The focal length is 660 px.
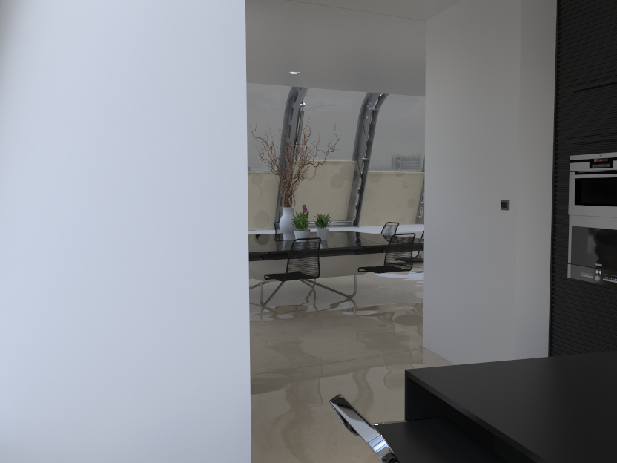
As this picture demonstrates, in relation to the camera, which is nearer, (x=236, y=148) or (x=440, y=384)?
(x=440, y=384)

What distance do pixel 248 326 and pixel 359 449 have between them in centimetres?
153

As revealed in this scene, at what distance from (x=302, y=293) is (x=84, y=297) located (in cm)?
678

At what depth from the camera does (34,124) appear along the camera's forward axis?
7.37 ft

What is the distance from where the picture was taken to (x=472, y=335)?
508 centimetres

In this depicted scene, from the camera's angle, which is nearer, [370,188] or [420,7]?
[420,7]

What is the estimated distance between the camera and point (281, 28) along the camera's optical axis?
6.04 meters

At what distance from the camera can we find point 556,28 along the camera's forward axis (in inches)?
175

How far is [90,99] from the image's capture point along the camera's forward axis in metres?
2.29

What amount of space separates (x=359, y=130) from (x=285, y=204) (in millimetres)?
3565

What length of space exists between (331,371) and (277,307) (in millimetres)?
2850

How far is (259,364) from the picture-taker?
5.41m

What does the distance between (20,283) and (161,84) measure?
84 centimetres

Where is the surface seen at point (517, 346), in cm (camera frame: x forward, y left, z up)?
(452, -144, -80)

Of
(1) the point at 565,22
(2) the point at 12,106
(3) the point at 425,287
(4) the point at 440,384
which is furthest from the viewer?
(3) the point at 425,287

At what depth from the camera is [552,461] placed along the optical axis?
1.42 metres

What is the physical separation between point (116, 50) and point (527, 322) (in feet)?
11.0

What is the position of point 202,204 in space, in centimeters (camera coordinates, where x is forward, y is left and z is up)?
(240, 39, 10)

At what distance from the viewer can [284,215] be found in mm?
8601

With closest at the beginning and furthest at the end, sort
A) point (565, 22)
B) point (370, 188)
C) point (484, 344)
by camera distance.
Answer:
point (565, 22)
point (484, 344)
point (370, 188)

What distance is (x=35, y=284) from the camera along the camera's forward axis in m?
2.28

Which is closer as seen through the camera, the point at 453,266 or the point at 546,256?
the point at 546,256

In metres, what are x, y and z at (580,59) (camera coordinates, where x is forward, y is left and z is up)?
(4.23, -1.75, 1.10)
